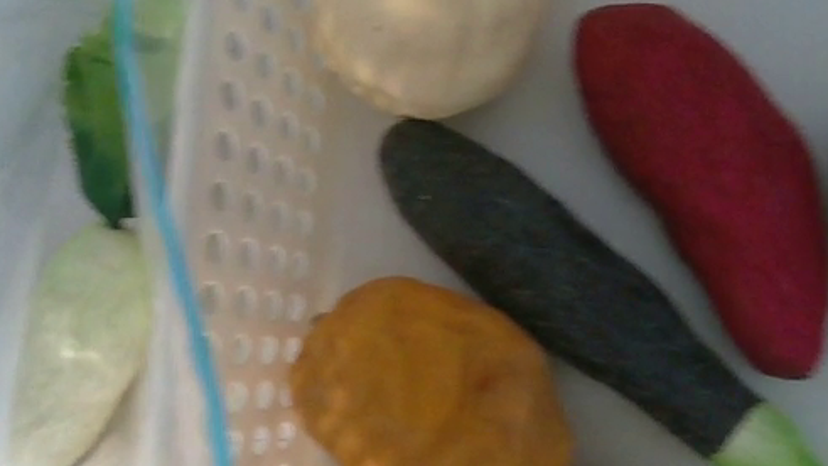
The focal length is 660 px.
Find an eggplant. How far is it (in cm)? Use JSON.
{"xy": [560, 303], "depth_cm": 18.3}
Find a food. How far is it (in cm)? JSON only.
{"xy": [434, 404], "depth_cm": 17.4}
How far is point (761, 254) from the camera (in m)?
0.166
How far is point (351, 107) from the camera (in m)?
0.240
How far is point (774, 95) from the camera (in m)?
0.194
